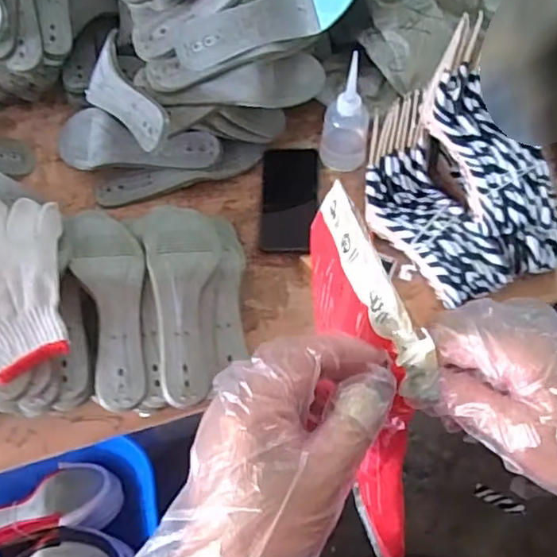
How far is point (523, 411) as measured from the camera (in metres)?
0.274

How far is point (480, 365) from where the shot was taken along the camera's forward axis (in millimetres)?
289

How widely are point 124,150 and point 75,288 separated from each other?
0.207 m

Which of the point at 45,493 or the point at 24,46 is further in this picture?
the point at 45,493

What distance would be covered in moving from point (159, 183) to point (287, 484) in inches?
24.46

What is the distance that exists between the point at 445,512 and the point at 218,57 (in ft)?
3.455

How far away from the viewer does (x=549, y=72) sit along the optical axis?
83.2cm

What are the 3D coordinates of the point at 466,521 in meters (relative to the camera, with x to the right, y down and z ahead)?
(0.398, 0.515, 1.274)

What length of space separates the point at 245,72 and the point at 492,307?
52.8 centimetres

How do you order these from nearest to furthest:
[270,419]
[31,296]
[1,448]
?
[270,419]
[31,296]
[1,448]

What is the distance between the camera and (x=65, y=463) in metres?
1.234

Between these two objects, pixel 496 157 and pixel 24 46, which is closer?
pixel 496 157

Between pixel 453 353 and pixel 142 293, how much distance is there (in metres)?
0.449

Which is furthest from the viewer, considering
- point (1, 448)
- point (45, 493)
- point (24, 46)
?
point (45, 493)

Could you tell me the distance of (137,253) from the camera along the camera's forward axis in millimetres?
683

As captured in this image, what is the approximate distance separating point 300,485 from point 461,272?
0.491 meters

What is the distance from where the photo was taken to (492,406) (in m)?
0.282

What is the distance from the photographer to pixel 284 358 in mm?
289

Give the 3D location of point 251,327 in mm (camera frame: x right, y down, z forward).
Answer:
(-33, 60, 736)

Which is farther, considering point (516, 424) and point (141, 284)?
point (141, 284)

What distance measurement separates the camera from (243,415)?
27.5 centimetres

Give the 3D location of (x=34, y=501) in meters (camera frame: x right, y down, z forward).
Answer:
(-0.474, 0.434, 1.187)

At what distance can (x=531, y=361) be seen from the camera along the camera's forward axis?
27.5cm
